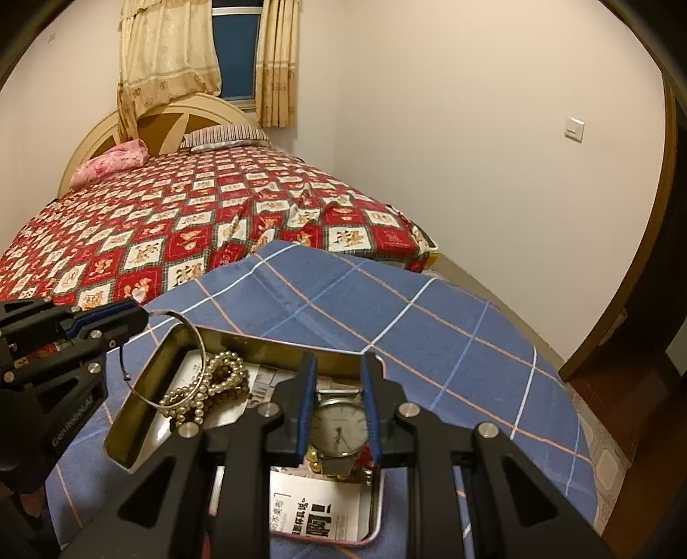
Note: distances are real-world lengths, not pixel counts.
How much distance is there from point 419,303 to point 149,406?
1.092 ft

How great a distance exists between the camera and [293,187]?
72.5cm

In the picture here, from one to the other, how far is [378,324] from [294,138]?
2.31m

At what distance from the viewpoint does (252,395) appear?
0.724ft

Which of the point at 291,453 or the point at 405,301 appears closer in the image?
the point at 291,453

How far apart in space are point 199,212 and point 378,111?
169.2 cm

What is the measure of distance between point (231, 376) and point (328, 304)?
0.503ft

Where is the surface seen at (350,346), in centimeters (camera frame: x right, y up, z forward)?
(1.6, -5.7, 28.1)

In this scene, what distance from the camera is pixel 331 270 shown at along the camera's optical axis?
363 mm

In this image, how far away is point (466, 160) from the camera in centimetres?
114.5

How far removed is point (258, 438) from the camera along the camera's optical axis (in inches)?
2.43

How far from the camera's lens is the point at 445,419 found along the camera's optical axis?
0.692ft

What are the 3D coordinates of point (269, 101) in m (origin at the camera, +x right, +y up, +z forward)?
(-0.535, 1.552, 1.670)

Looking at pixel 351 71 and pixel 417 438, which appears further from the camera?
pixel 351 71

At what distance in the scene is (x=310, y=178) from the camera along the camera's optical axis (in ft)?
2.69

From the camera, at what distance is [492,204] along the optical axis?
1.09 metres

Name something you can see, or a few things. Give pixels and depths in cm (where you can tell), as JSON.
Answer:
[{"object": "bangle", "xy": [189, 344]}, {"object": "watch", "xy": [339, 426], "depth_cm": 9.6}]

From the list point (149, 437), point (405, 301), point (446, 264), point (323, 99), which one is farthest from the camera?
point (323, 99)
